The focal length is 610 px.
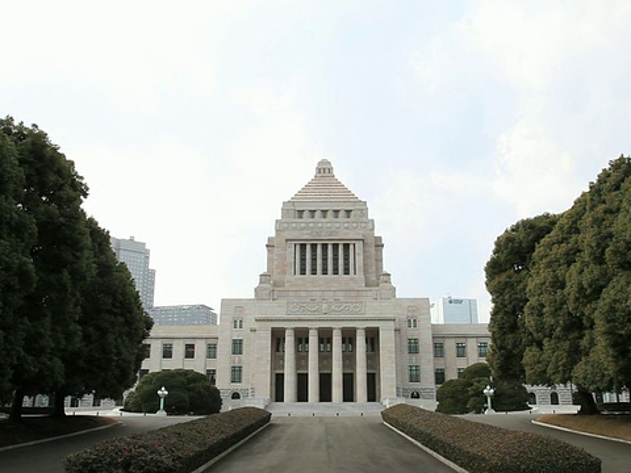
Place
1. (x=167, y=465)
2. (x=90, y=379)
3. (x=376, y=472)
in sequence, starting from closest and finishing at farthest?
(x=167, y=465) → (x=376, y=472) → (x=90, y=379)

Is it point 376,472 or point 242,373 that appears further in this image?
point 242,373

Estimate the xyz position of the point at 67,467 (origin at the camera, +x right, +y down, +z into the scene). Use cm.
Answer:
(-492, 458, 1221)

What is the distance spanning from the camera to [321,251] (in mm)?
76184

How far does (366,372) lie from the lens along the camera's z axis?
62.6m

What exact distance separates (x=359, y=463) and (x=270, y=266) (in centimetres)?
6240

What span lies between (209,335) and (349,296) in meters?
17.6

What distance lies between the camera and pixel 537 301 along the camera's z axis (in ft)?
100

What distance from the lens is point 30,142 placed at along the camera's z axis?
24.4 metres

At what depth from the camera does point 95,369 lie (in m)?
28.7

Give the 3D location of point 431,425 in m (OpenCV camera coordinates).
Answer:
(4.33, 7.02, 22.79)

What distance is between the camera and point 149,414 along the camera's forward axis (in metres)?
51.5

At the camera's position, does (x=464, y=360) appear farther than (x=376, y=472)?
Yes

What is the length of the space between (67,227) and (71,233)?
0.85ft

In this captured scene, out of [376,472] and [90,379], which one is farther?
[90,379]

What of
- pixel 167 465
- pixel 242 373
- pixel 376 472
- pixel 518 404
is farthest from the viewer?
pixel 242 373

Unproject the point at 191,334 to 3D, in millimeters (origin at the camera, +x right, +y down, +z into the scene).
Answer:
(-14940, 11792, 73945)

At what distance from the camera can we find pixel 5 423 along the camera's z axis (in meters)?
26.6

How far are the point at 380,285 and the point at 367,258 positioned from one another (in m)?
5.38

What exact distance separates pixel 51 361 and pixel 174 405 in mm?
32204

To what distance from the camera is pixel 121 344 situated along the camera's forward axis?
30.9m

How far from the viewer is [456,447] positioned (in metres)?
16.5

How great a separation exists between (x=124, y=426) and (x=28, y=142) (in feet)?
57.4
